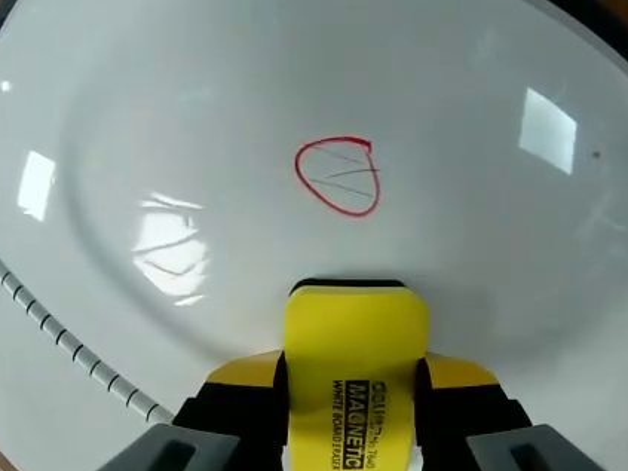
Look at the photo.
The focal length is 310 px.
Estimate the true distance between the spot at pixel (465, 54) and the spot at pixel (450, 183).
7 centimeters
What distance is the spot at pixel (465, 54) from the camera at?
12 centimeters
Calculate the distance from the spot at pixel (505, 42) to the spot at pixel (168, 122).
17 centimeters
How far into the scene is the spot at pixel (168, 122), counting from the camera?
13 centimeters
Of the spot at pixel (382, 415) and the spot at pixel (505, 42), which one is farther from the camera?
the spot at pixel (505, 42)
